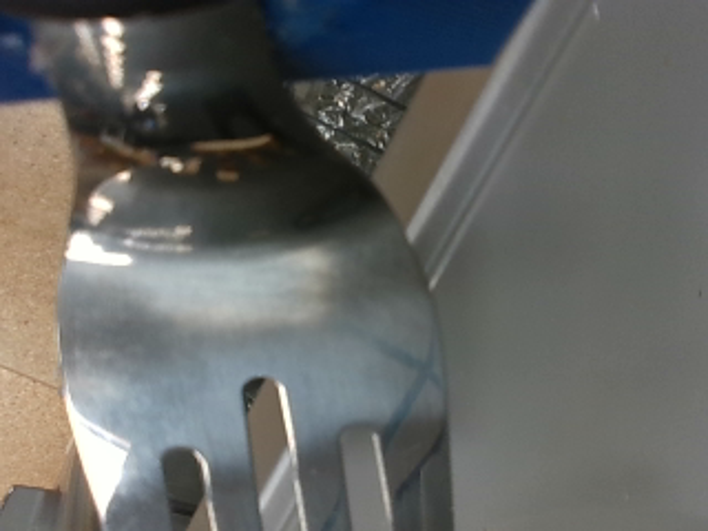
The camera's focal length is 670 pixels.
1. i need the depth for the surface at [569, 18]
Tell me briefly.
Close to 13.4 cm.
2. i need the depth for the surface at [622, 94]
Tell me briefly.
Close to 14.1 cm.
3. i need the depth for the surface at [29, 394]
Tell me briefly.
Close to 41.3 cm.
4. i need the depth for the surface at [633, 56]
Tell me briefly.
Close to 13.8 cm.
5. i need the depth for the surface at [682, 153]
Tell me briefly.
Close to 14.8 cm.
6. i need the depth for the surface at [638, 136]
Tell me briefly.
Close to 14.5 cm.
